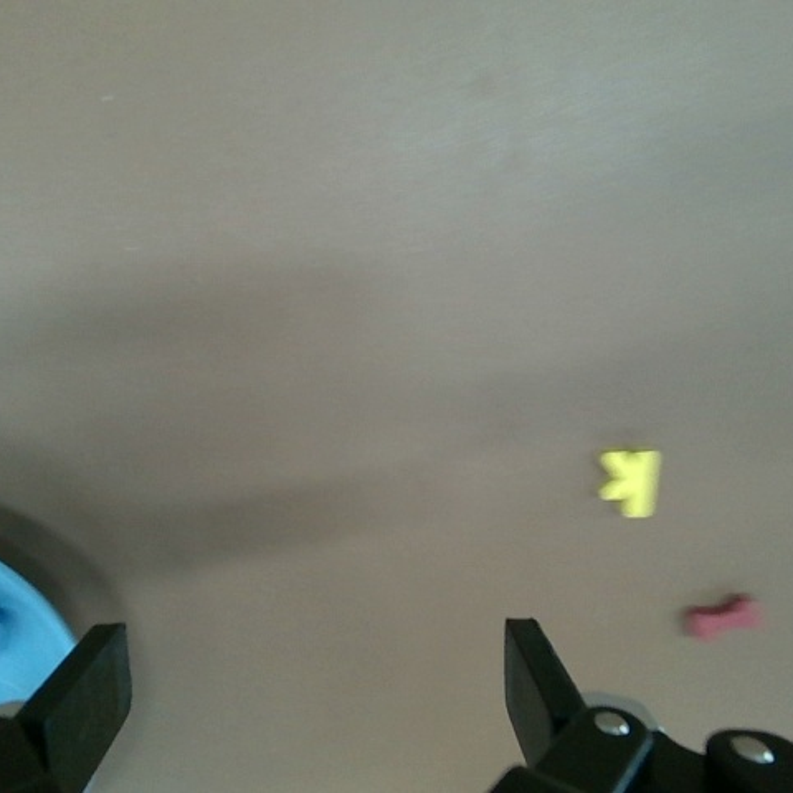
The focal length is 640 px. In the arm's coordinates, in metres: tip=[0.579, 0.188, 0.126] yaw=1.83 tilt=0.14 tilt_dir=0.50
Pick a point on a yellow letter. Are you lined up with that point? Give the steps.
Yellow letter: at (631, 478)
Spot straight below the gripper: (321, 459)
Gap right in the picture ~ 0.143 m
Gap up in the picture ~ -0.012 m
Picture right, in the arm's axes = (cos(yaw), sin(yaw)) = (cos(1.83), sin(1.83)) = (-0.256, 0.967)
Picture up, in the arm's axes = (-sin(yaw), cos(yaw)) = (-0.967, -0.256)
Move = gap right * picture right + gap up * picture up = 0.143 * (-0.256, 0.967) + (-0.012) * (-0.967, -0.256) = (-0.025, 0.141) m
Goal = tip + move = (0.579, 0.188) + (-0.025, 0.141) = (0.554, 0.329) m
Distance to move = sqrt((-0.025)**2 + 0.141**2) = 0.143 m
Lined up (within 0.02 m)? 0.143 >= 0.02, so no
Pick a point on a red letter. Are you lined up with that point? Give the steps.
Red letter: at (721, 617)
Spot straight below the gripper: (321, 459)
Gap right in the picture ~ 0.199 m
Gap up in the picture ~ -0.090 m
Picture right, in the arm's axes = (cos(yaw), sin(yaw)) = (cos(1.83), sin(1.83)) = (-0.256, 0.967)
Picture up, in the arm's axes = (-sin(yaw), cos(yaw)) = (-0.967, -0.256)
Move = gap right * picture right + gap up * picture up = 0.199 * (-0.256, 0.967) + (-0.090) * (-0.967, -0.256) = (0.036, 0.215) m
Goal = tip + move = (0.579, 0.188) + (0.036, 0.215) = (0.615, 0.403) m
Distance to move = sqrt(0.036**2 + 0.215**2) = 0.218 m
Lined up (within 0.02 m)? 0.218 >= 0.02, so no
